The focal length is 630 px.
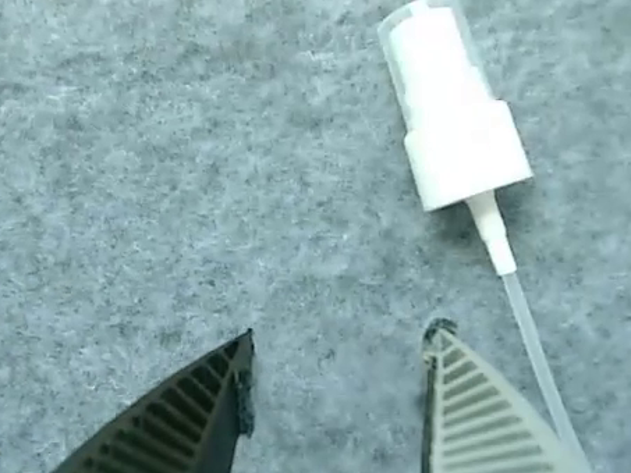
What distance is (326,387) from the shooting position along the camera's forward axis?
0.151 metres

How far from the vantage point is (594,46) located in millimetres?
141

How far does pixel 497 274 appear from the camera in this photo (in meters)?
0.145

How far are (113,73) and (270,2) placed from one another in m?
0.043

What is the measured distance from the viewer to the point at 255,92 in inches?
5.94

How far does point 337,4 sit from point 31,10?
0.078 metres

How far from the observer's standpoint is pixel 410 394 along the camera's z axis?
14.9cm

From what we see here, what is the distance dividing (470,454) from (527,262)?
62 mm

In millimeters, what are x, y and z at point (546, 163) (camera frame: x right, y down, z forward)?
(51, -16, 143)

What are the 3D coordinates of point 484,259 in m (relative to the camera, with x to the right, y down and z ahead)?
(0.038, 0.005, 0.146)

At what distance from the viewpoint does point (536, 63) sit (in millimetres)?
143

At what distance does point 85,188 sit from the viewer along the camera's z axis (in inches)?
6.20

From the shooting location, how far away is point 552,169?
14.3 centimetres

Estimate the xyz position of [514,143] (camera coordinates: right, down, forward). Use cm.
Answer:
(3.9, -1.8, 12.7)

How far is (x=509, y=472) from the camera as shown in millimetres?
89

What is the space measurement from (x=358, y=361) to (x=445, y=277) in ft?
0.093

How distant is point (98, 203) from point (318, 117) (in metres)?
0.060

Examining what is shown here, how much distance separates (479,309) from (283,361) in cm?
4.8
